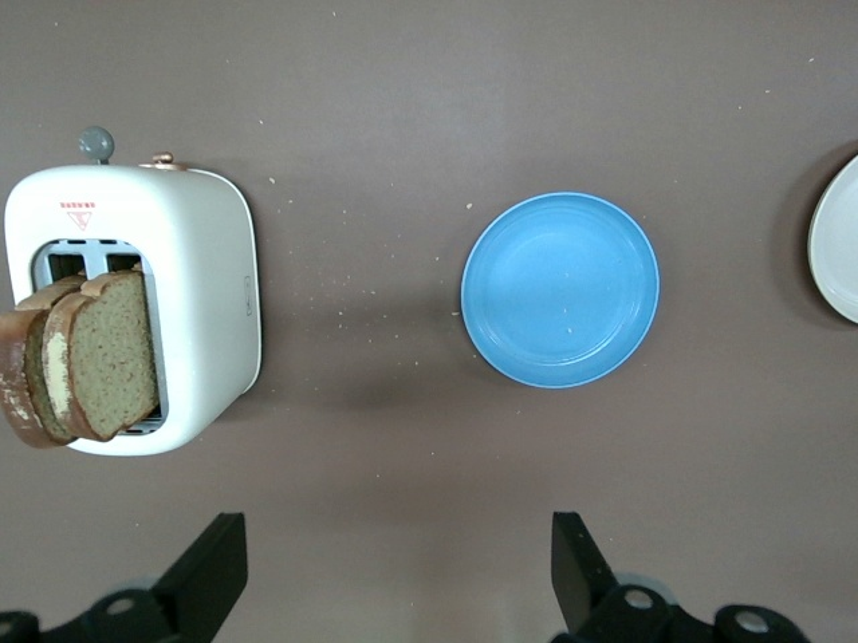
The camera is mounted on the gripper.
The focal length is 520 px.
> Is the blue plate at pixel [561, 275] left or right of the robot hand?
right
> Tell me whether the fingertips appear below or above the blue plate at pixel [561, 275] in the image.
below
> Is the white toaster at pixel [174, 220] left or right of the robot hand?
left
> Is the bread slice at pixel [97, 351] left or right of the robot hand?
left
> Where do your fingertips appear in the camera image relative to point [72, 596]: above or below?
above
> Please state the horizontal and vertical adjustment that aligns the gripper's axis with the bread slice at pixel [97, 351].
21.0 cm to the left, then 3.1 cm up
